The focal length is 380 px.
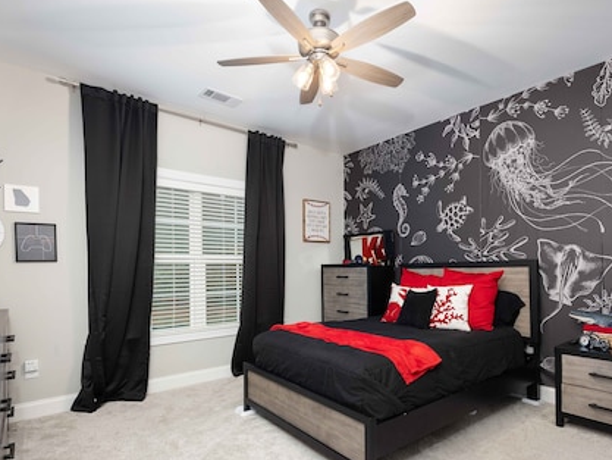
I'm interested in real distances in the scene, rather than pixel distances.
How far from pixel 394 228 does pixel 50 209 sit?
10.5 feet

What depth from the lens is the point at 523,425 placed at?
244cm

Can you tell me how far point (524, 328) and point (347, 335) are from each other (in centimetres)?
157

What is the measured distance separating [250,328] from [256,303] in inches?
10.3

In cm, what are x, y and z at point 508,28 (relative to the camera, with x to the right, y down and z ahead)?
(128, -125, 240)

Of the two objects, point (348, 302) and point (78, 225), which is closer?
point (78, 225)

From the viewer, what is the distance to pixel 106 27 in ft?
8.35

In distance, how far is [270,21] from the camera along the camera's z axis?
241 cm

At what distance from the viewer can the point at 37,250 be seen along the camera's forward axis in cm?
304

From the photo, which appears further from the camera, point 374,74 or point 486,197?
point 486,197

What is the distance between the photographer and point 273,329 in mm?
2879

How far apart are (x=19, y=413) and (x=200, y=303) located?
154 centimetres

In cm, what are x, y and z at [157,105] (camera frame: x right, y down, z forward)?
(-129, -109, 361)

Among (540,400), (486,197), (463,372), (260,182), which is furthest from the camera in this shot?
(260,182)

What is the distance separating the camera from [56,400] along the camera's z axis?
2.99 meters

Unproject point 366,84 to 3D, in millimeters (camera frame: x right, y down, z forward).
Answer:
(508, -1169, 3188)

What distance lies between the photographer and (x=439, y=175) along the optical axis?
3.85 m

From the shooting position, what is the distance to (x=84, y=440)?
250 cm

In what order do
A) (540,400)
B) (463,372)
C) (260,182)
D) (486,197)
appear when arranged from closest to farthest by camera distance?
(463,372) < (540,400) < (486,197) < (260,182)

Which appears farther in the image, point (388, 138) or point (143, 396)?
point (388, 138)

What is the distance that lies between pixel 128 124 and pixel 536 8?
3.07 m

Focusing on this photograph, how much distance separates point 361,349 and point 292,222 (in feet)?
7.98

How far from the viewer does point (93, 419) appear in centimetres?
282
